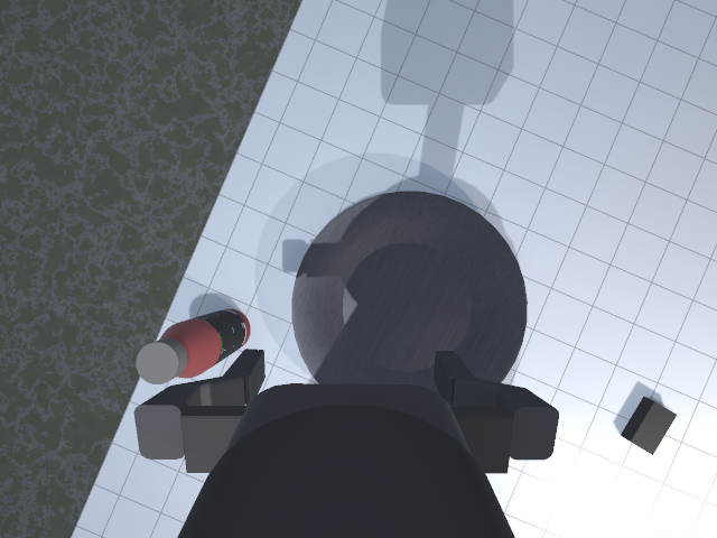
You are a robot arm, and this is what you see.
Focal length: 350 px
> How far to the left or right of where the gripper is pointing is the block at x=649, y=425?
right 314 millimeters
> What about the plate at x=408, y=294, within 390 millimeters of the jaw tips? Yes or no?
yes
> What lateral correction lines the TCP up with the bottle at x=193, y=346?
left 122 millimeters
